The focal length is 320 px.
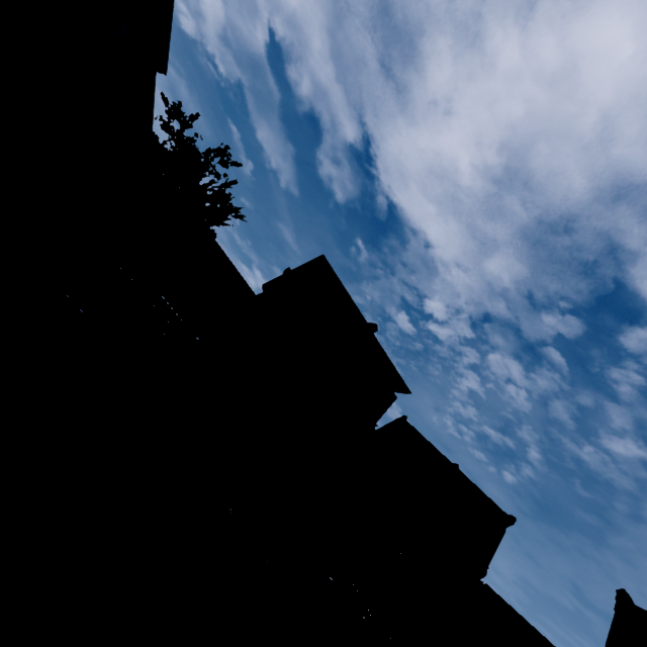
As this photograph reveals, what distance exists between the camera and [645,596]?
7394 centimetres

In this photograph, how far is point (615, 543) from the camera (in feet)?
259

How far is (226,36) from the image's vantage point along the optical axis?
76.2 metres

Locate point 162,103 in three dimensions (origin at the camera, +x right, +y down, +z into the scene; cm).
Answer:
(-3785, -5161, 7594)

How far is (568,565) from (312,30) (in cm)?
14537

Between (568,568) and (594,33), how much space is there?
129538 millimetres

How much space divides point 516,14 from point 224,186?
108841mm

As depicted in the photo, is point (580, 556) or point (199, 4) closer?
point (199, 4)

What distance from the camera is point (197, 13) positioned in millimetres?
73188

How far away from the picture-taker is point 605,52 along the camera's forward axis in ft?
257

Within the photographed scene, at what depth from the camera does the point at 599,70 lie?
79938 mm

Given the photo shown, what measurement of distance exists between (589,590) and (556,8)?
139073 mm

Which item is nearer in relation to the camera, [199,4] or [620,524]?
[199,4]

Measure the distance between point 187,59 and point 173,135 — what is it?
293 feet

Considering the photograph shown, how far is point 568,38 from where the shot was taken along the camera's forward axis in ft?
260

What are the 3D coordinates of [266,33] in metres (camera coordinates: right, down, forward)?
(-13.75, -69.72, 77.88)

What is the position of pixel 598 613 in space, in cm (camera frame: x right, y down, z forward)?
(6371, 6698, 7481)

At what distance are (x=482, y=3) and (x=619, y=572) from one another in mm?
140634

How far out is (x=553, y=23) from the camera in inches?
3098

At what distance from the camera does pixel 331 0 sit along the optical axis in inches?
3056
